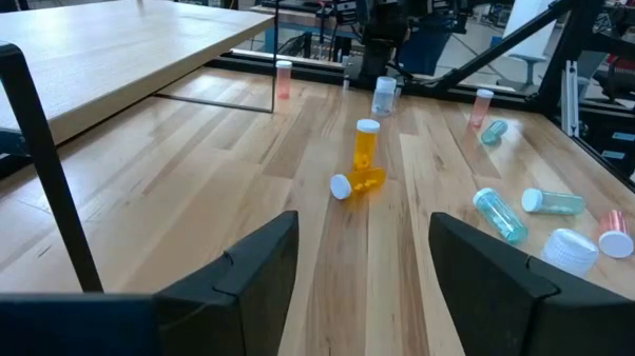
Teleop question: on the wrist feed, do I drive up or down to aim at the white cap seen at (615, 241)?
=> down
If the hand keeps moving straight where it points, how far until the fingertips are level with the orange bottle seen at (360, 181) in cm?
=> roughly 26.8 centimetres
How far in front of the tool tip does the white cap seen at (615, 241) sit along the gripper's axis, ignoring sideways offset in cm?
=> roughly 19.6 centimetres
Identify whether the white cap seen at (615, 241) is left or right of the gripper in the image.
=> right
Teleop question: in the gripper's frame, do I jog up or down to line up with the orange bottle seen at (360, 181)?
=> down
